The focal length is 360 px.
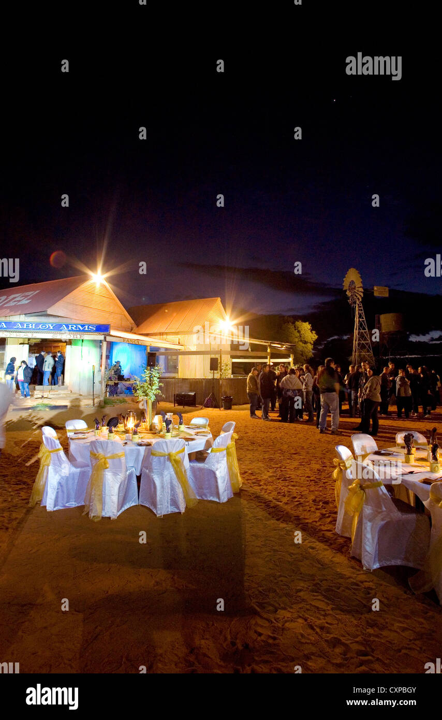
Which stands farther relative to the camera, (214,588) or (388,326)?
(388,326)

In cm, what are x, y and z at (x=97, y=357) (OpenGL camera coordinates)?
(-591, 11, -1734)

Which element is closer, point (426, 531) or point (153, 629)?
point (153, 629)

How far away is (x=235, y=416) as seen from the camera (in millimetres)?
14227

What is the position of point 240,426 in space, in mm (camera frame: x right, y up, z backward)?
(628, -2151, -11766)

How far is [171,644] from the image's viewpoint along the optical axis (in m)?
2.54

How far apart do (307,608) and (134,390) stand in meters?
4.31

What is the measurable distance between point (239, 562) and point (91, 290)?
732 inches

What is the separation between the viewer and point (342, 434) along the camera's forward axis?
32.8ft

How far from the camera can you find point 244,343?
25531mm

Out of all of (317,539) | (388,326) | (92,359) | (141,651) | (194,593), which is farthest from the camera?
(388,326)

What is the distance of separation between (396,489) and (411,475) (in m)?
0.98

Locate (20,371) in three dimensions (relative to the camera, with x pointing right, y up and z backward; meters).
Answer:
(-8.38, -0.47, -15.25)

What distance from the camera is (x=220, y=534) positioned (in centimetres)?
425

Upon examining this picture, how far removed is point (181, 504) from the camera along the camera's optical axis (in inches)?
191

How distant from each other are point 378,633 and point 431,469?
1.74m

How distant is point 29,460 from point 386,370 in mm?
10935

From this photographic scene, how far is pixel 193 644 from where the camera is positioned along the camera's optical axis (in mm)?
2562

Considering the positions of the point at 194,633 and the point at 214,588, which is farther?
the point at 214,588

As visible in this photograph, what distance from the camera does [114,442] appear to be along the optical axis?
4.61 meters

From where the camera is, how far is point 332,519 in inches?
184

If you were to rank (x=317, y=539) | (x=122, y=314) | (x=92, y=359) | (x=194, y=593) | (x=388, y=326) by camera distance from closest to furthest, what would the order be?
1. (x=194, y=593)
2. (x=317, y=539)
3. (x=92, y=359)
4. (x=122, y=314)
5. (x=388, y=326)

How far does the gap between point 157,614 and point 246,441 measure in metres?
6.68
